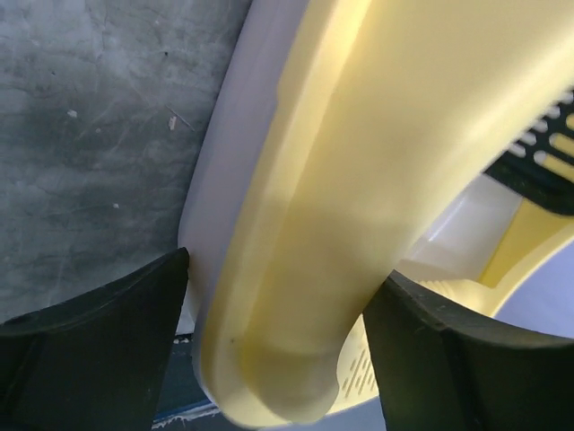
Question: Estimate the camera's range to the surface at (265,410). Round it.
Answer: 13 cm

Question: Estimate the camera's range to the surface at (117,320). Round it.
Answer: 9 cm

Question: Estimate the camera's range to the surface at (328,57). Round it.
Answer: 9 cm

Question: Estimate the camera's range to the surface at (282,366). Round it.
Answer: 12 cm

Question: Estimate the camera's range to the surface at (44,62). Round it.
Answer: 13 cm

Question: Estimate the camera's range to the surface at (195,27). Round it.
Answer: 15 cm

